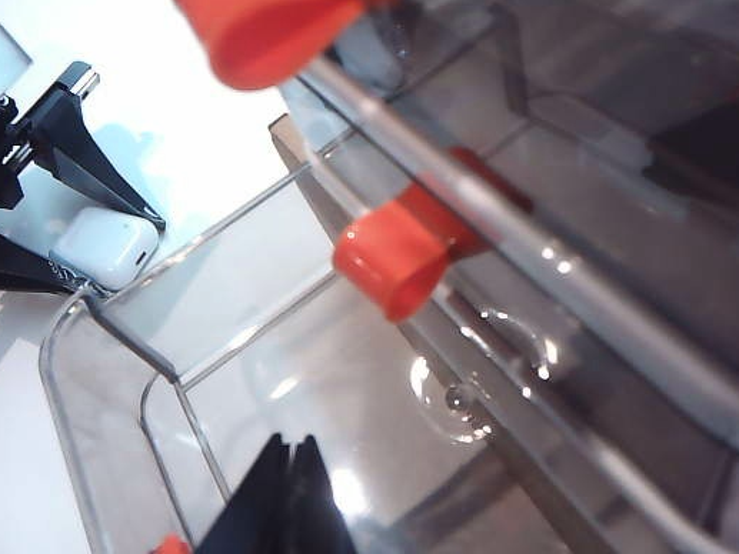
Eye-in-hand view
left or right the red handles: Right.
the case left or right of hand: Left.
